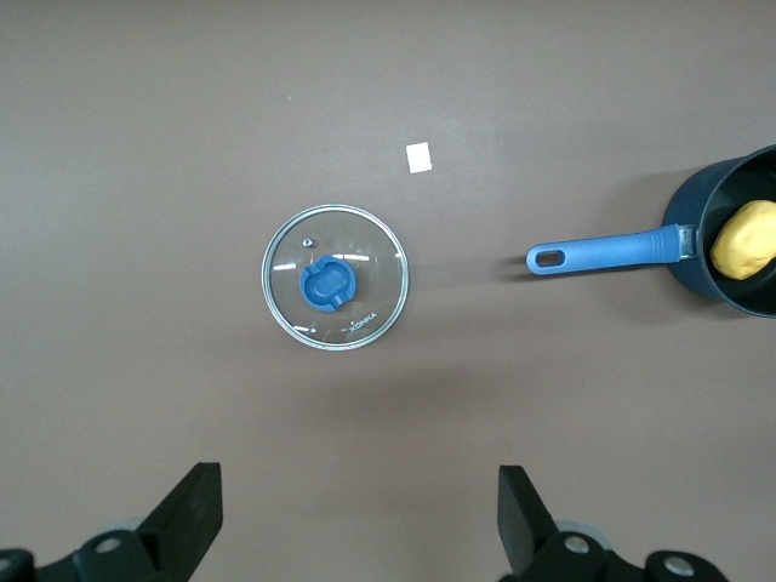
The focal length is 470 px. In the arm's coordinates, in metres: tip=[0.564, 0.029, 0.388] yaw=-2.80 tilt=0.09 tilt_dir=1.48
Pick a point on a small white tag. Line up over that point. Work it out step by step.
Small white tag: pixel (418, 157)
Where the gripper would land: (396, 290)
Error right in the image: about 0.027 m
Error up in the image: about 0.152 m
Image right, in the arm's axes = (cos(yaw), sin(yaw)) = (cos(-2.80), sin(-2.80)) = (-0.942, -0.335)
Image up, in the arm's axes = (-sin(yaw), cos(yaw)) = (0.335, -0.942)
Move = error right * image right + error up * image up = 0.027 * (-0.942, -0.335) + 0.152 * (0.335, -0.942) = (0.025, -0.152) m
Target = tip + move = (0.564, 0.029) + (0.025, -0.152) = (0.589, -0.123) m
Distance to move = sqrt(0.025^2 + (-0.152)^2) = 0.154 m
Lined up before moving (within 0.02 m)? 0.154 >= 0.02, so no
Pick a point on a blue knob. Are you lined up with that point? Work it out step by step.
Blue knob: pixel (327, 281)
Where the gripper would land: (396, 290)
Error right in the image: about -0.073 m
Error up in the image: about 0.018 m
Image right, in the arm's axes = (cos(yaw), sin(yaw)) = (cos(-2.80), sin(-2.80)) = (-0.942, -0.335)
Image up, in the arm's axes = (-sin(yaw), cos(yaw)) = (0.335, -0.942)
Move = error right * image right + error up * image up = -0.073 * (-0.942, -0.335) + 0.018 * (0.335, -0.942) = (0.075, 0.007) m
Target = tip + move = (0.564, 0.029) + (0.075, 0.007) = (0.639, 0.036) m
Distance to move = sqrt(0.075^2 + 0.007^2) = 0.075 m
Lined up (within 0.02 m)? 0.075 >= 0.02, so no
